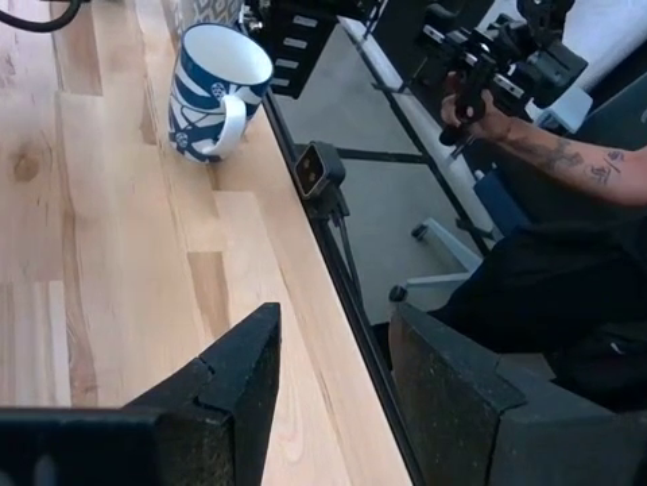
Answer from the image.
For the tool tip to get to the handle located at (235, 105), move it 6.6 centimetres to the left, 4.2 centimetres up and 28.0 centimetres forward.
